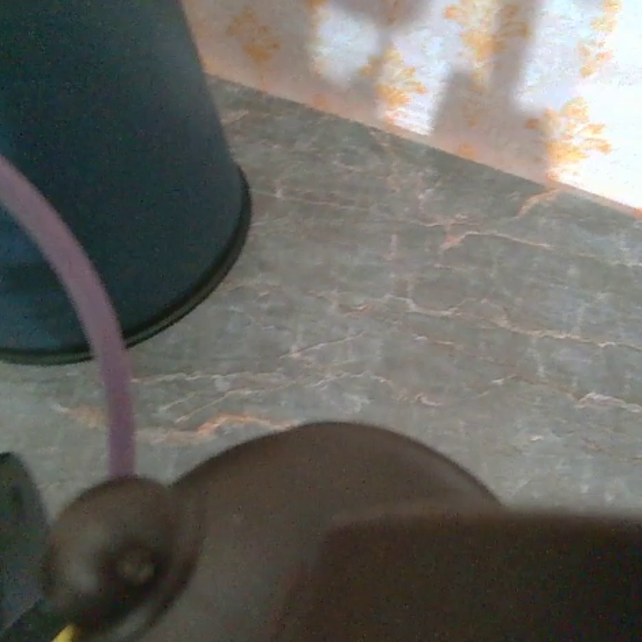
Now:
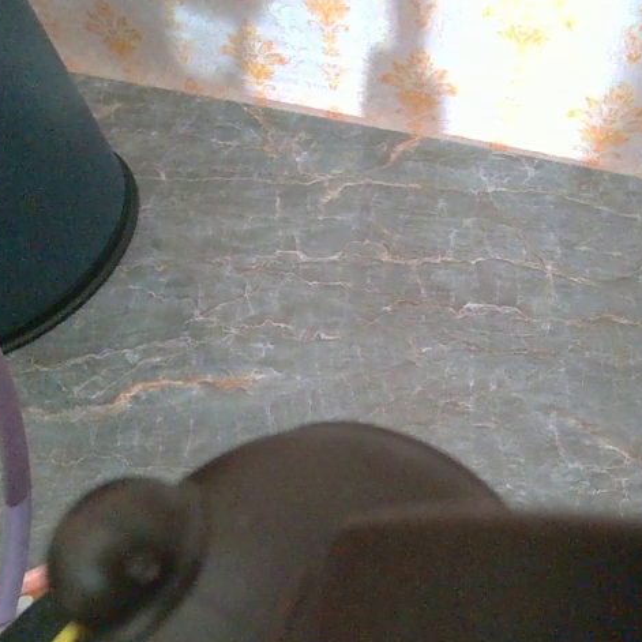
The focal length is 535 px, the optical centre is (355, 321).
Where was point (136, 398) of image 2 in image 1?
[220, 431]
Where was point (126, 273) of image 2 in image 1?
[227, 292]
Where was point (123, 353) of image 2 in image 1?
[213, 379]
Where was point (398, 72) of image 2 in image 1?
[547, 120]
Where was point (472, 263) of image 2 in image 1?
[600, 346]
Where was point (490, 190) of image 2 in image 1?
[630, 263]
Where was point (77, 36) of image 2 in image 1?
[217, 38]
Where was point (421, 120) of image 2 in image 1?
[561, 173]
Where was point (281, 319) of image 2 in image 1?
[381, 373]
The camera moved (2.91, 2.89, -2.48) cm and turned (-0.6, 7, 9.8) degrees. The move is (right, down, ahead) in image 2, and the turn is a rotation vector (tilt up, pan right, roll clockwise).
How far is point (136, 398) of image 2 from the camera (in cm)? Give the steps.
Same point in image 1: (220, 431)
Lens distortion: small
Without the rotation = (220, 431) rotated by (0.6, -7, -9.8) degrees = (170, 457)
Parallax in y = 457 - 398 = 59 px
Pixels from centre = 457 - 321 = 136 px
Depth = (focal length * move down - pixels from centre * move ahead) / parallax = (535 * 2.89 - 136 * (-2.48)) / 59 = (1546.15 - (-337.28)) / 59 = 1883.43 / 59 = 31.9 cm
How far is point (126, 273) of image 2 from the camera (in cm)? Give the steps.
Same point in image 1: (227, 292)
Lens distortion: small
Without the rotation = (227, 292) rotated by (0.6, -7, -9.8) degrees = (152, 314)
Parallax in y = 314 - 273 = 41 px
Pixels from centre = 314 - 321 = -7 px
Depth = (focal length * move down - pixels from centre * move ahead) / parallax = (535 * 2.89 - (-7) * (-2.48)) / 41 = (1546.15 - 17.36) / 41 = 1528.79 / 41 = 37.3 cm
